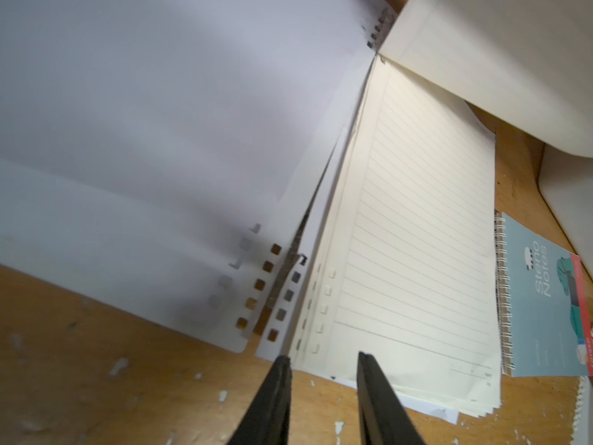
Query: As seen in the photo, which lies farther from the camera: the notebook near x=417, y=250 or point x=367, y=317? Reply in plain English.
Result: Probably the notebook near x=417, y=250.
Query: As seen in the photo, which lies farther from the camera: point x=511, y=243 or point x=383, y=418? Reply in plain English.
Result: Probably point x=511, y=243.
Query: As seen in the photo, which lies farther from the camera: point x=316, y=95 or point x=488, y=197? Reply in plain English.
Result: Probably point x=488, y=197.
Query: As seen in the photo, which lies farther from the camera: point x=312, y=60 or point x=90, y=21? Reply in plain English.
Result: Probably point x=312, y=60.
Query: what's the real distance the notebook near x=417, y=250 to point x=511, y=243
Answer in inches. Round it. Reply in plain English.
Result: approx 6 inches
